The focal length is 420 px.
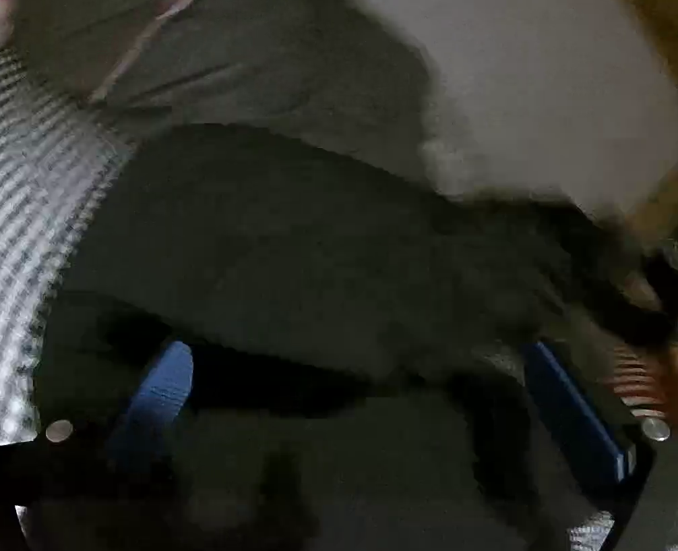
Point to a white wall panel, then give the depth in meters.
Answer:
(501,19), 1.000 meters

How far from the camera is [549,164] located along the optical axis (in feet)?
4.237

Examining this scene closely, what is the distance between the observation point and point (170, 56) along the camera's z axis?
413 mm

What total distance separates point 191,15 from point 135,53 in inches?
3.61

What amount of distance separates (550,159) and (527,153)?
0.332ft

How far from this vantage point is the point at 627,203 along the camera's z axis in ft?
4.478

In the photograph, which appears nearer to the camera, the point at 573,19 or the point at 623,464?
the point at 623,464

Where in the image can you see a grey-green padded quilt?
[232, 52]

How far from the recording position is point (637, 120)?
1.150m

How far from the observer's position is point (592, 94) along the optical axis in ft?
3.655

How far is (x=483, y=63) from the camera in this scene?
1.093 metres

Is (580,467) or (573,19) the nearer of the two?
(580,467)

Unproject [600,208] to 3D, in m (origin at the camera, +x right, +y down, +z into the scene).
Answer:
(1.038, -0.244, 1.391)

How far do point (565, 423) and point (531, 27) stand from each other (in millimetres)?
1323

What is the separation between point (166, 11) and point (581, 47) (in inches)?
49.31

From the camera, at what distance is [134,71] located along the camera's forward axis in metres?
0.394

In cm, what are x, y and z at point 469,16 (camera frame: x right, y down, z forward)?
(38.4, -76.4, 100.8)

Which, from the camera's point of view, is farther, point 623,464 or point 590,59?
point 590,59

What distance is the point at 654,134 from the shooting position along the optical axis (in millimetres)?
1172
